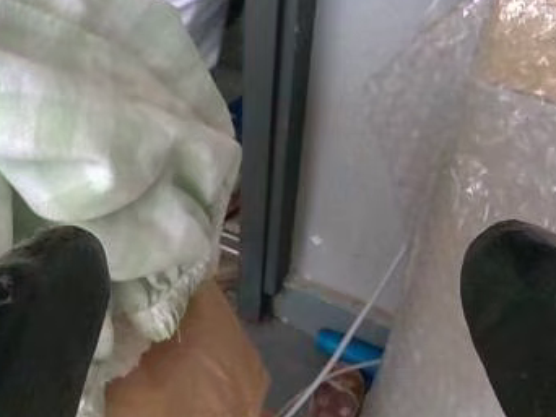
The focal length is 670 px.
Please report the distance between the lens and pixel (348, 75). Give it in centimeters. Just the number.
88.3

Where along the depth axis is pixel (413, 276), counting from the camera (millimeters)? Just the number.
326

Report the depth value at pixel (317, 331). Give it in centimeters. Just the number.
106.2

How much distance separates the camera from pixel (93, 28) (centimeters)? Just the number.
24.0

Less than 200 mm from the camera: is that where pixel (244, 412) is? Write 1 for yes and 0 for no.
0

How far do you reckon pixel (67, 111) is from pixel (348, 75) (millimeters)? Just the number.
733

